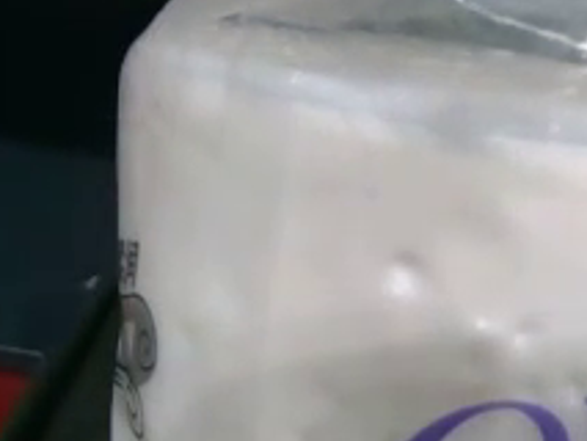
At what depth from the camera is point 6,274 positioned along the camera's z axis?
43.6 cm

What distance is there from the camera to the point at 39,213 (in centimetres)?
46.6

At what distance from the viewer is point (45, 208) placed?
46.9 cm

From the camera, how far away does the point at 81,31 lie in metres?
0.528

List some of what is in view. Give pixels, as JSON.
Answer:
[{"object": "roll pack", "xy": [478, 362]}]

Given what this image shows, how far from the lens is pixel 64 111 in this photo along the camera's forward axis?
0.514 m

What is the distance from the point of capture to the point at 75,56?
20.95 inches
